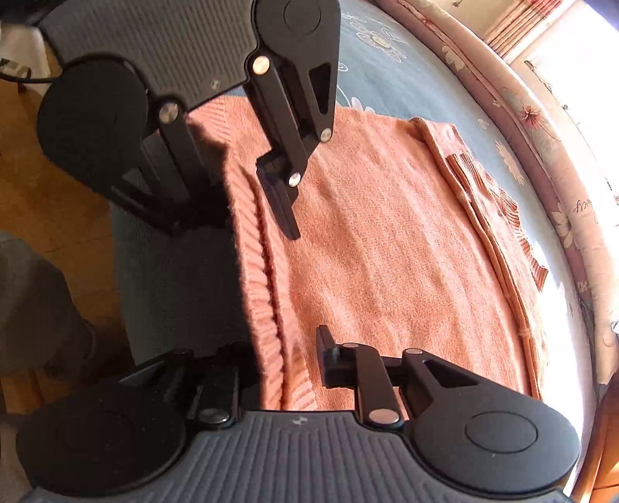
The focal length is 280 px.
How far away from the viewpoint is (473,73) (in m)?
0.733

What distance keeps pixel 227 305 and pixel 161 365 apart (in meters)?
0.085

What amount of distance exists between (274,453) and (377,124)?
1.169 ft

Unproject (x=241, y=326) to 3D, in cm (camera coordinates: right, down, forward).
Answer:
(-3.4, 3.5, 16.6)

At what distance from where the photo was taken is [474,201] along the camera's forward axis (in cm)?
33.6

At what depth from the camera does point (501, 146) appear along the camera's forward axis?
624 mm

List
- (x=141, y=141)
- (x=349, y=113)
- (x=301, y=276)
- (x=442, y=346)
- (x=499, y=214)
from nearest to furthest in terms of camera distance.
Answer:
(x=141, y=141) → (x=301, y=276) → (x=442, y=346) → (x=349, y=113) → (x=499, y=214)

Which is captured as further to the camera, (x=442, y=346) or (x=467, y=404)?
(x=442, y=346)

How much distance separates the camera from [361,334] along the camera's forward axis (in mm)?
194

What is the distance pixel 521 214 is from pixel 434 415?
63.0 centimetres

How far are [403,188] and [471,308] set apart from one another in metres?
0.146

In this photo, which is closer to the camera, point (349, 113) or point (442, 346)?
point (442, 346)

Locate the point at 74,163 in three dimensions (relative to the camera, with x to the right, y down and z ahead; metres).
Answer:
(-0.076, -0.035, 0.071)

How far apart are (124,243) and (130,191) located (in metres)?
0.081

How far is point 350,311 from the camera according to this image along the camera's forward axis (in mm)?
198

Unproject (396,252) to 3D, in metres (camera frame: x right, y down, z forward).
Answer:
(0.085, -0.012, 0.241)

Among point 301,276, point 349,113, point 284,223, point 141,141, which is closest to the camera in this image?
point 141,141

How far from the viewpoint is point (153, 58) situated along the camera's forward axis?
0.065 m

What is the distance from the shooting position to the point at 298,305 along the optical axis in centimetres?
18.3

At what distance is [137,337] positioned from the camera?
14.0cm

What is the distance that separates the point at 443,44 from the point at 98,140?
4.129 ft

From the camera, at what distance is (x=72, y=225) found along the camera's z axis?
1.693 feet

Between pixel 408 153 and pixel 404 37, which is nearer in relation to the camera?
pixel 408 153
